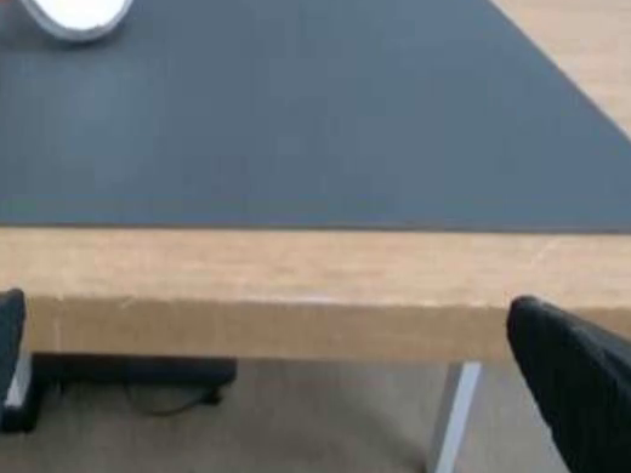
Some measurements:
Could you estimate how far the spot at pixel (289,78) is from the camera? I need it in centimeters.
Answer:
In camera coordinates, the spot at pixel (289,78) has a depth of 35.7 centimetres.
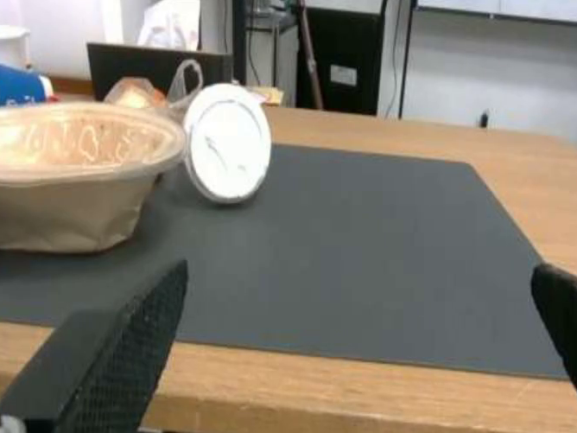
Could you estimate how far the spot at pixel (470,136) is from the camera? I need it in centimeters.
Answer:
In camera coordinates, the spot at pixel (470,136) has a depth of 72.8 centimetres.
